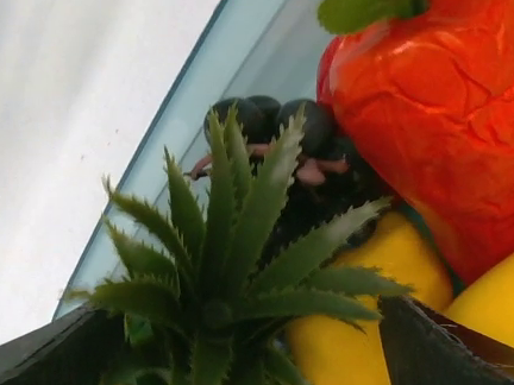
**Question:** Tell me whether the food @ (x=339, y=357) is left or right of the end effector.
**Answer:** right

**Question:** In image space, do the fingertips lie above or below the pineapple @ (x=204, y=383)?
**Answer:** above

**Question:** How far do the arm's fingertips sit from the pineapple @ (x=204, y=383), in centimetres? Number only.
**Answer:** 4.1

